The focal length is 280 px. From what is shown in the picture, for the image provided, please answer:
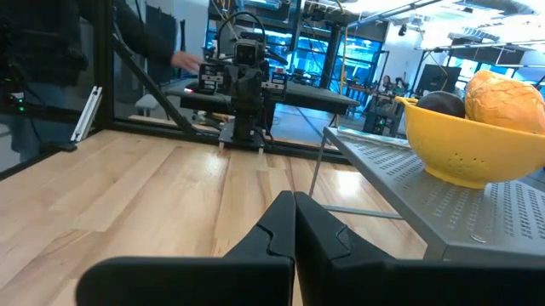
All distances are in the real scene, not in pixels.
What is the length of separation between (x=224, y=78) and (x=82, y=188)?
0.32m

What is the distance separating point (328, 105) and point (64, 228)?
98.1cm

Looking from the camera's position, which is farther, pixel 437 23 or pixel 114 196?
pixel 437 23

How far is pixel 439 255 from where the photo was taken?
7.13 inches

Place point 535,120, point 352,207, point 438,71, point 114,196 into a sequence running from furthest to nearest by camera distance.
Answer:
point 438,71 > point 352,207 > point 114,196 > point 535,120

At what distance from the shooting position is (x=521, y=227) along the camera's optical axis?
227 millimetres

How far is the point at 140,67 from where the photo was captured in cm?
68.1

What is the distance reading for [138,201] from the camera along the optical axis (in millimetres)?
435

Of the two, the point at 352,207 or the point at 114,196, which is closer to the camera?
the point at 114,196

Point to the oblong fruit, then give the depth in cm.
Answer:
(504, 101), 26.0 cm

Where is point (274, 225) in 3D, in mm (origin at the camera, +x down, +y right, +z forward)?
(19, 1, 75)

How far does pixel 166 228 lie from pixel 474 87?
41.2cm

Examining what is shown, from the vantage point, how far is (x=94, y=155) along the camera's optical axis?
56.2 centimetres

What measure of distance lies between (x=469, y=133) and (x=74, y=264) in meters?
0.42

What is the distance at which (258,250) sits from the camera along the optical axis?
0.201 feet

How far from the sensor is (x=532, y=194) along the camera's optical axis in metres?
0.32

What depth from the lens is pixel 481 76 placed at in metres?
0.29

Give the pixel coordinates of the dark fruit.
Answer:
[442,104]

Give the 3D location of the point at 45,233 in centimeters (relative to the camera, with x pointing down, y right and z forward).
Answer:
(9.6, -27.5, 33.4)
